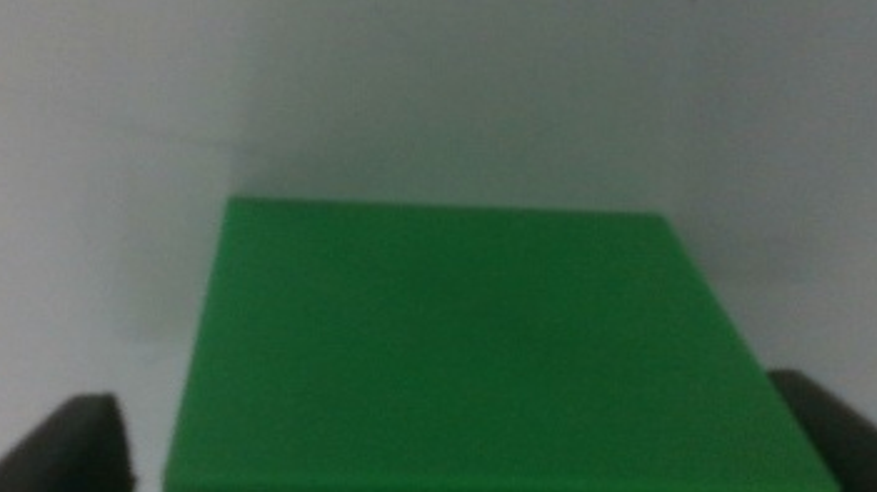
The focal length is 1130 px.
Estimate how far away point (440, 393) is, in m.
0.098
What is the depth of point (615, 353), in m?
0.107
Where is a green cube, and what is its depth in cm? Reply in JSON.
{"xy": [493, 450], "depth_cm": 9.1}
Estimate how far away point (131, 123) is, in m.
0.126
